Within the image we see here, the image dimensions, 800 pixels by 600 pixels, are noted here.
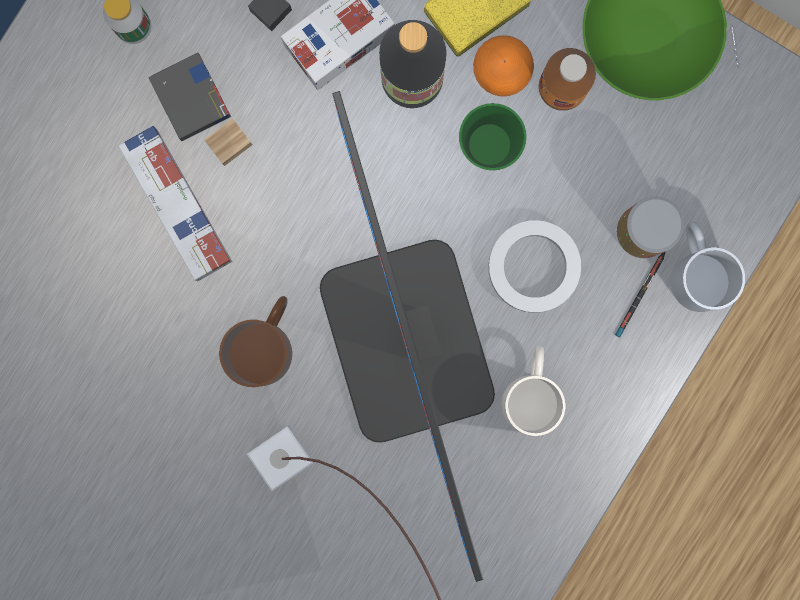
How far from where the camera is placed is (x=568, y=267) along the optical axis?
236.8 centimetres

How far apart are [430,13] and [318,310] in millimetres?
384

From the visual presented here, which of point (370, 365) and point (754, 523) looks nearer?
point (370, 365)

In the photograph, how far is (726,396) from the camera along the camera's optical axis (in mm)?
3301

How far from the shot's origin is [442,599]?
2.379 m

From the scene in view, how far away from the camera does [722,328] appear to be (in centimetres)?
330.5

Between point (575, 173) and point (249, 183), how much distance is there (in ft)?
1.306

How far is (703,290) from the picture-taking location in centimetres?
238.7

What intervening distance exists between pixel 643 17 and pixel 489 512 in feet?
2.074

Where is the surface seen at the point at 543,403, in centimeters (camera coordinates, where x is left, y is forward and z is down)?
(-17.4, 238.3, 12.6)

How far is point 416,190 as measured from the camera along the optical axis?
2.396 metres

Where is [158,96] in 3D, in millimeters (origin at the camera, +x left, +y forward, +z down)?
(292, 2372, -246)

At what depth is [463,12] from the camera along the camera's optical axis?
7.749 feet

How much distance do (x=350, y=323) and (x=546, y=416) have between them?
263 mm

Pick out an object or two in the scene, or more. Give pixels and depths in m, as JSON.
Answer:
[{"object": "bowl", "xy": [654, 44], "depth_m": 2.397}, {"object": "bottle", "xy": [127, 20], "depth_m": 2.292}]

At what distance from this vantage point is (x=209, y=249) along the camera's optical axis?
2356 mm

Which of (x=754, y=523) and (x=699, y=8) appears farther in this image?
(x=754, y=523)

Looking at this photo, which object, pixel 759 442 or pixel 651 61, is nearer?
pixel 651 61
